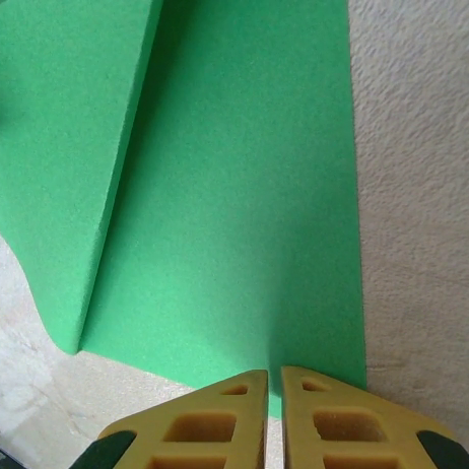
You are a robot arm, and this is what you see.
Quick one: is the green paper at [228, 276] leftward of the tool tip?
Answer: yep
